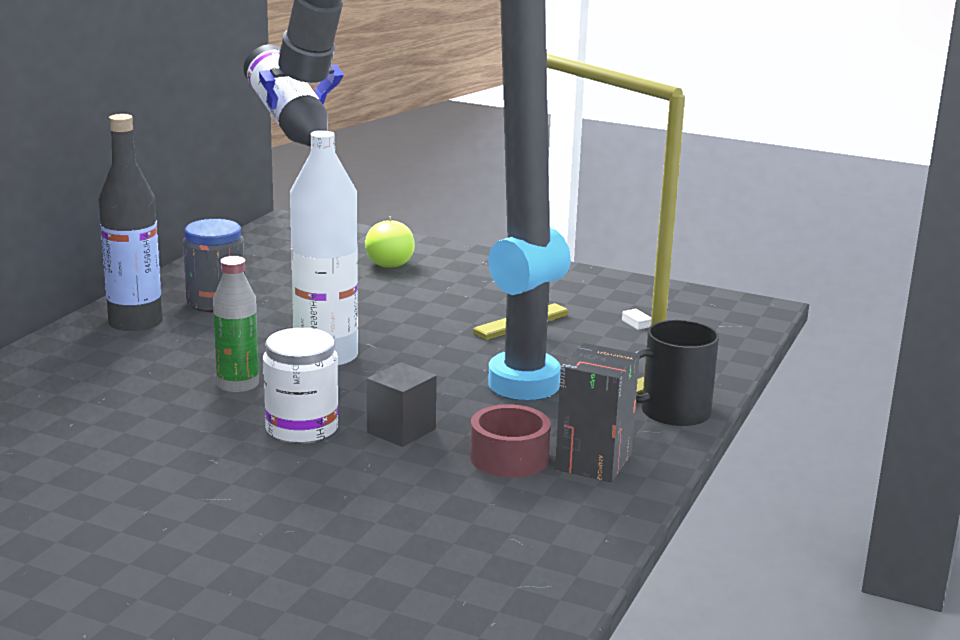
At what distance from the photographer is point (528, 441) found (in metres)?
1.585

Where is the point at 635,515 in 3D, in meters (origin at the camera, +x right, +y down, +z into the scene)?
(0.172, 0.216, 1.527)

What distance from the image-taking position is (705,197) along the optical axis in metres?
5.399

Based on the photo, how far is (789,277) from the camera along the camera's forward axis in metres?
4.599

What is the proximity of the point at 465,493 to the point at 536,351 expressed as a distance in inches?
11.14

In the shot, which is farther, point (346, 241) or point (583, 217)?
point (583, 217)

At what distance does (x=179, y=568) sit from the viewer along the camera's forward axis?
140.4 centimetres

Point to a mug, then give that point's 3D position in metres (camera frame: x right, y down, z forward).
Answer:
[679,372], at (0.247, 0.065, 1.706)

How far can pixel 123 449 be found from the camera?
1.634m

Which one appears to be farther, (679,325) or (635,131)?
(635,131)

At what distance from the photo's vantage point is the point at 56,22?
6.214 ft

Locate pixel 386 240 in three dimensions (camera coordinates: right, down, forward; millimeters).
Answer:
(-148, -126, 2182)

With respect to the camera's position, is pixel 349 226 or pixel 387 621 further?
pixel 349 226

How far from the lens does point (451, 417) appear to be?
173.7 centimetres

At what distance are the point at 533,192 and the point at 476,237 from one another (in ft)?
10.448

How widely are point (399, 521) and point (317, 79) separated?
0.732 metres

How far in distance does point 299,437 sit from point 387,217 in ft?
11.322

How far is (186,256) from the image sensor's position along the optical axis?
2010mm
